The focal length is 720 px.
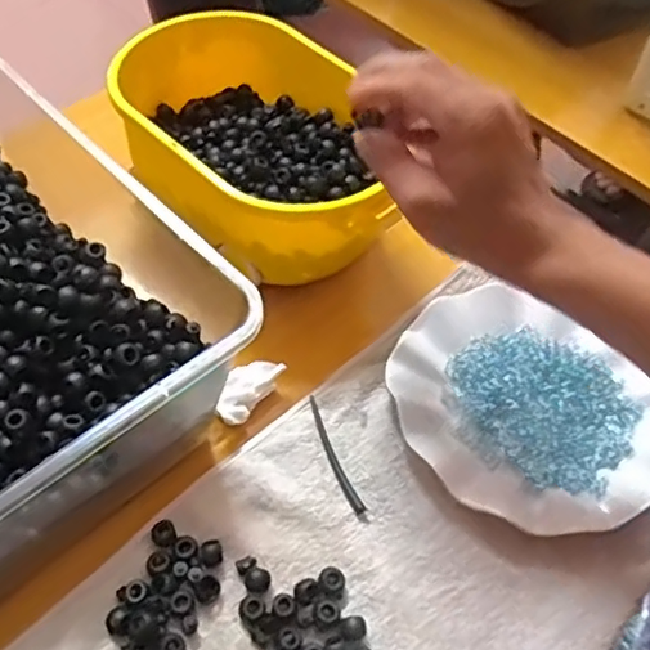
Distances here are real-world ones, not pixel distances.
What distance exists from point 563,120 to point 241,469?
549mm

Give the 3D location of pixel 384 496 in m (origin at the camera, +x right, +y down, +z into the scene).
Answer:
(0.036, 0.108, 0.457)

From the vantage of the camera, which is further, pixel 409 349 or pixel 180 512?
pixel 409 349

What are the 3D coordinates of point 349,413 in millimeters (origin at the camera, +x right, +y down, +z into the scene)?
(16, 61, 489)

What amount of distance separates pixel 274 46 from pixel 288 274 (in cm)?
20.3

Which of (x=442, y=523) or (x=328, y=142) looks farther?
(x=328, y=142)

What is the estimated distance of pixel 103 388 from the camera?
411 millimetres

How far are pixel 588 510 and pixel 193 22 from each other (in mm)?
454

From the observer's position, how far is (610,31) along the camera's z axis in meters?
0.74

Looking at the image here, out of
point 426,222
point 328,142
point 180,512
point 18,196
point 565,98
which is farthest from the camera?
point 565,98

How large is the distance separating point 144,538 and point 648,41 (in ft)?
2.08

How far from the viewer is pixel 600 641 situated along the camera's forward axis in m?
0.43

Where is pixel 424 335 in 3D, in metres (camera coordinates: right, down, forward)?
(0.069, 0.008, 0.514)

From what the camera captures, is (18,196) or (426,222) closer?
(426,222)

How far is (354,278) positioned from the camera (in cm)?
59.4

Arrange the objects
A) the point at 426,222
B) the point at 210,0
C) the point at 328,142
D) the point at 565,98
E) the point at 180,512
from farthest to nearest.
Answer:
the point at 210,0, the point at 565,98, the point at 328,142, the point at 180,512, the point at 426,222

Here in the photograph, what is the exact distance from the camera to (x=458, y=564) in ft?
1.44

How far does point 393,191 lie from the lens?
0.40 metres

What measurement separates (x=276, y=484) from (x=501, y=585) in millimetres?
147

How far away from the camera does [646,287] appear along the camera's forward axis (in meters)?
0.38

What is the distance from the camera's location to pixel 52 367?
42.1 cm

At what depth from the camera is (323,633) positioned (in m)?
0.40

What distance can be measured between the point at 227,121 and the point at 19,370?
0.29m
